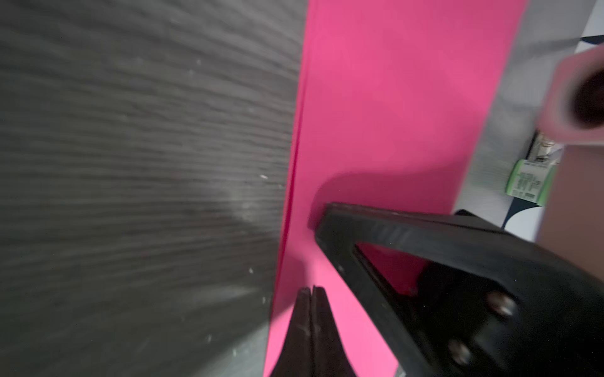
Depth reading at the point at (151, 105)? Reply in plain English.
The point at (151, 105) sits about 2 inches away.
I'd like the distance from the camera to the point at (233, 341). Reply in plain English.
3 inches, roughly.
What's the length of the vector from the point at (151, 105) to the point at (233, 341)? Reply in plain English.
Looks like 3 inches.
Can you estimate how far the point at (145, 98) is from the point at (303, 325)? Reply in plain English.
That's roughly 3 inches.
More than 1 inch between the camera and the point at (241, 315)?
yes
Depth estimate for the point at (225, 286), please. Reply in plain English.
3 inches, roughly.
How far away does the point at (303, 325) sit from the point where this was shot? Reply in plain English.
3 inches, roughly.
What's the camera's distance to the point at (195, 365)? Reply in plain English.
It's 3 inches away.
